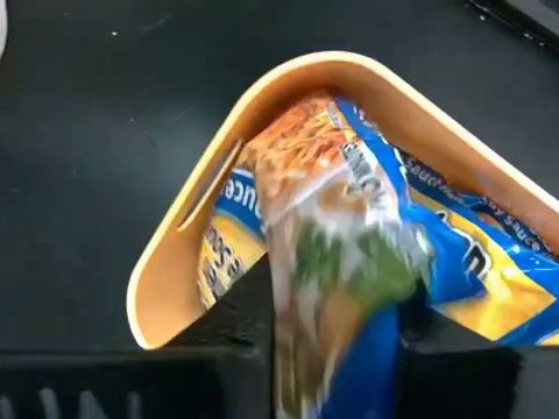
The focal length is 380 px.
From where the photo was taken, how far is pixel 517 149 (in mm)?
197

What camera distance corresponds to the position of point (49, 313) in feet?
0.853

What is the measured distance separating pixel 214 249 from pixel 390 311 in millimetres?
84

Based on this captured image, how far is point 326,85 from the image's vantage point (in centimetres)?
13.6

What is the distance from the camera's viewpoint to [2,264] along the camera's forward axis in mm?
253

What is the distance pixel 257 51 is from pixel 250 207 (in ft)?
0.358

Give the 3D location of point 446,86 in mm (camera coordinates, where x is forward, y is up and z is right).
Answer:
(193, 62, 85)

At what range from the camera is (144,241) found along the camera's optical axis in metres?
0.236

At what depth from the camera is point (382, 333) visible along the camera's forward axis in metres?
0.067

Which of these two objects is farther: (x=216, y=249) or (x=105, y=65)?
(x=105, y=65)

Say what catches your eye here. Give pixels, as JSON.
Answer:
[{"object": "blue-and-yellow Maruchan packet", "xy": [337, 233]}]

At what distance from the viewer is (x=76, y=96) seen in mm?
215

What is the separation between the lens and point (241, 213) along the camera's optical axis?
130 millimetres

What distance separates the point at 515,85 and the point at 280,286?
17.5 cm

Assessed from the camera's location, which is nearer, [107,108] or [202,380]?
[202,380]

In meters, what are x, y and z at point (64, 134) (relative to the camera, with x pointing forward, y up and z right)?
(0.222, 0.044, -0.127)

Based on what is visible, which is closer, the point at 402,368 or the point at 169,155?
the point at 402,368

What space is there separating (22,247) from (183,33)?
0.174 meters
